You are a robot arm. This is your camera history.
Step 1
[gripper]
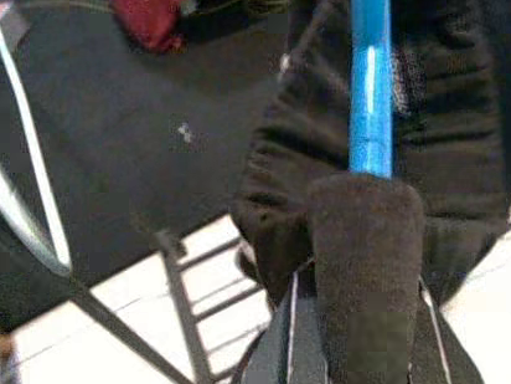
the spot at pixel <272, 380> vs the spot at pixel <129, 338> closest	the spot at pixel <272, 380>
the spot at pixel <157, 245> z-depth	1024 millimetres
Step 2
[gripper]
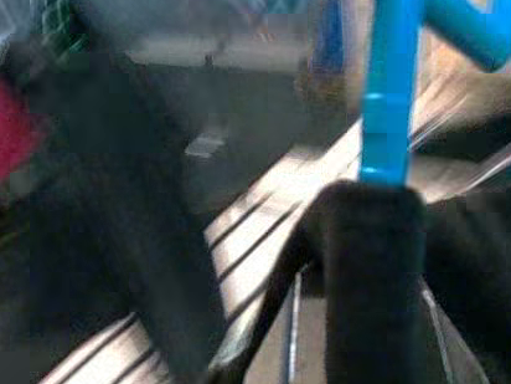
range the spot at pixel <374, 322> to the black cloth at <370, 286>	5 millimetres
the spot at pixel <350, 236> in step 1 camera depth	74 millimetres
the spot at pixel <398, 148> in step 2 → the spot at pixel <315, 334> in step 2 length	31 millimetres
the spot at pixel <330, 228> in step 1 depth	77 millimetres
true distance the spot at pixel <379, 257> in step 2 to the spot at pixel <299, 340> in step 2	17 millimetres
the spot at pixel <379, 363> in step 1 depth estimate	68 millimetres
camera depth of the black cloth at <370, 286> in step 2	64 millimetres
